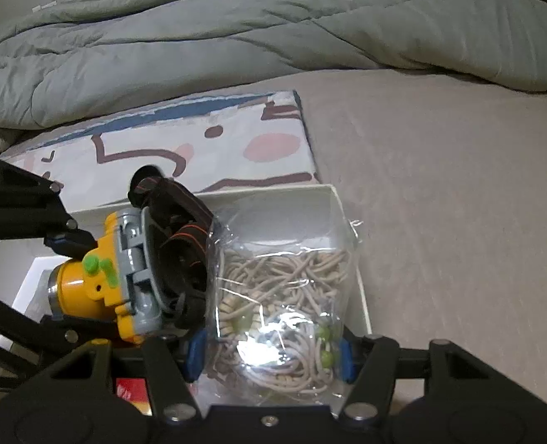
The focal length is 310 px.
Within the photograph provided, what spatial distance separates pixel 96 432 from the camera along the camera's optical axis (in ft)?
0.132

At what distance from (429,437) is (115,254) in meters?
0.153

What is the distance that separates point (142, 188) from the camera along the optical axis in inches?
6.95

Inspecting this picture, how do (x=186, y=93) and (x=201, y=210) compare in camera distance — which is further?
(x=186, y=93)

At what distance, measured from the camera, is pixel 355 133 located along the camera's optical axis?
0.378m

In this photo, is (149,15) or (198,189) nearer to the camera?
(198,189)

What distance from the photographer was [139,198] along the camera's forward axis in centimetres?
17.5

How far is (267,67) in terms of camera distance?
1.715 ft

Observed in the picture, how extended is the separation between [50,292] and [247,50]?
1.698 ft

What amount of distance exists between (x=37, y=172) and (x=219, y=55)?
36.7cm

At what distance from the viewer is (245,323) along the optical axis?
12.6 centimetres

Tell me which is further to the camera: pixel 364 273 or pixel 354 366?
pixel 364 273

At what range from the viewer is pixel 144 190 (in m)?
0.176

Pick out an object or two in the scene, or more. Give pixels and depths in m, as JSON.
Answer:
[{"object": "grey quilt", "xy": [245, 29], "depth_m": 0.497}, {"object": "headlamp", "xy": [108, 283], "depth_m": 0.140}, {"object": "box", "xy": [364, 307], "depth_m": 0.128}, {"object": "bed", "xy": [453, 191], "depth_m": 0.286}]

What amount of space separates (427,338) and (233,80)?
0.511m

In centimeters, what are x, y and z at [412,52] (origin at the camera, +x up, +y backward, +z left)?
(34.3, -50.4, -27.4)

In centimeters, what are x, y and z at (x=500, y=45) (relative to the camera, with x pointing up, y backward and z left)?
(41.2, -46.8, -50.6)

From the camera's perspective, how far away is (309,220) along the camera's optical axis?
9.00 inches
